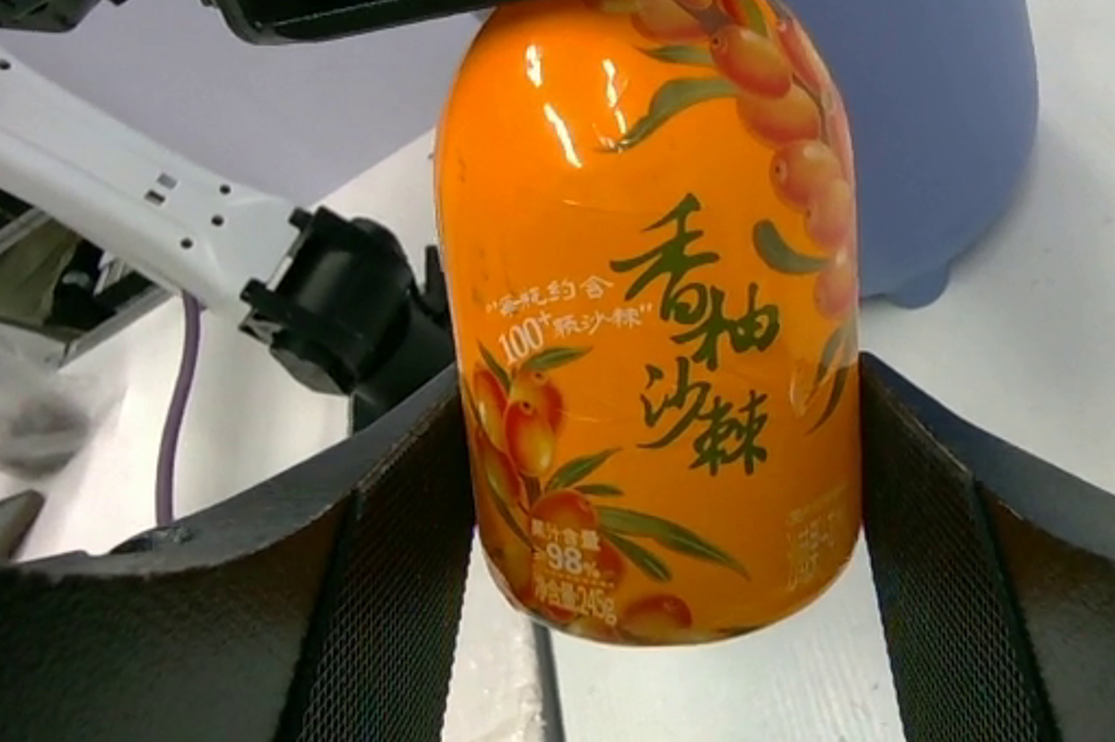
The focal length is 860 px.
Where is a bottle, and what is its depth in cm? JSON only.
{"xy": [645, 172], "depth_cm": 10.5}
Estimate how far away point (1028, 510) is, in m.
0.082
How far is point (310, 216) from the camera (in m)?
0.466
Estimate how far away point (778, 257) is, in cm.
11.1
